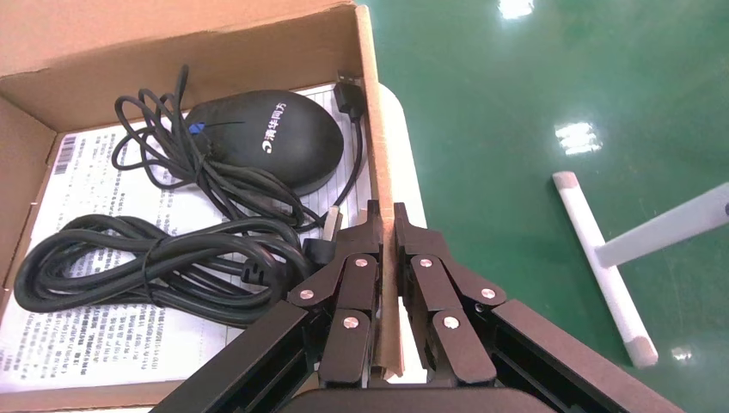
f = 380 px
<question>What's the camera's distance to the spot at pixel (514, 172)? No need to be exact. Write numbers in words.</question>
<answer>One thousand eighty-four millimetres</answer>
<question>Tell me the distance from the camera to the spot at pixel (444, 40). No need to be exact. Write numbers in words.</question>
<answer>One thousand two hundred thirty-one millimetres</answer>
<question>How much distance separates the camera from the spot at pixel (615, 175)? No need to be exact. Write numbers in words.</question>
<answer>One thousand eighty-five millimetres</answer>
<question>Which is the closer of the two, the spot at pixel (638, 52) or the spot at pixel (672, 348)?</question>
<answer>The spot at pixel (672, 348)</answer>
<question>The spot at pixel (606, 131) — depth? No need to be exact. Write numbers in words.</question>
<answer>One thousand one hundred thirty-five millimetres</answer>
<question>How far off is the spot at pixel (638, 52) from the spot at pixel (444, 40)? No need to be exact. Write numbers in words.</question>
<answer>Six hundred forty-six millimetres</answer>
<question>For this image, determine the depth of the spot at pixel (467, 176). No need to be exact. Write numbers in words.</question>
<answer>One thousand eighty millimetres</answer>
